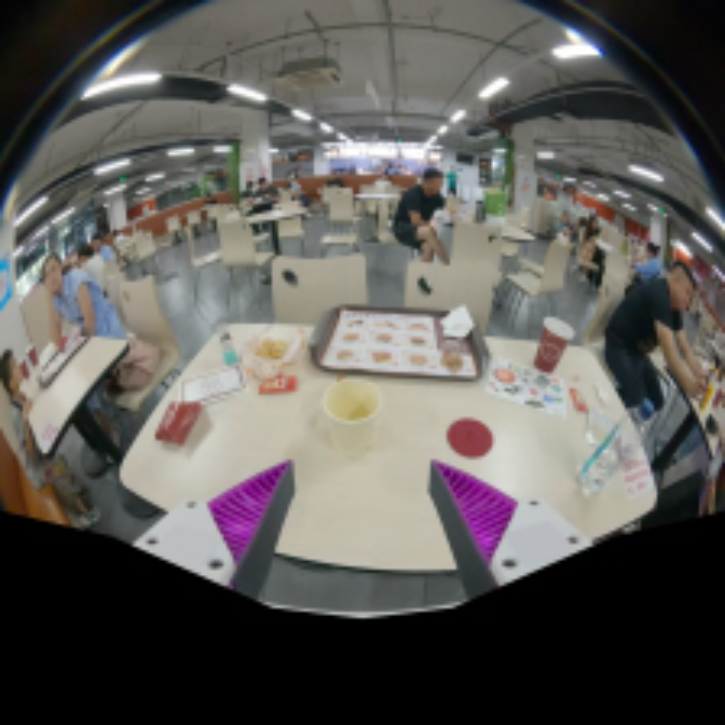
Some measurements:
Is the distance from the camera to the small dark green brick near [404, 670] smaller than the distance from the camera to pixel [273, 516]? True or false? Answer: This image doesn't seem to have a small dark green brick in it.
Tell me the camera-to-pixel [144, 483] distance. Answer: The distance between the lens and pixel [144, 483] is 36.9 cm.
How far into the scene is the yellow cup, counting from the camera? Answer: The yellow cup appears at a camera distance of 47.9 cm.
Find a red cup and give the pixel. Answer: [551, 344]
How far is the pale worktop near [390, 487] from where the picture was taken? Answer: The depth of the pale worktop near [390, 487] is 41.2 cm.
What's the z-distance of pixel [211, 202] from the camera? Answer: Pixel [211, 202] is at a depth of 553.9 cm.
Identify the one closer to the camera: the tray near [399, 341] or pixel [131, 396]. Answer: Of the tray near [399, 341] and pixel [131, 396], nearest the camera position is the tray near [399, 341].
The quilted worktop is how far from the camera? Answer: I can't tell, because I don't see any quilted worktop.
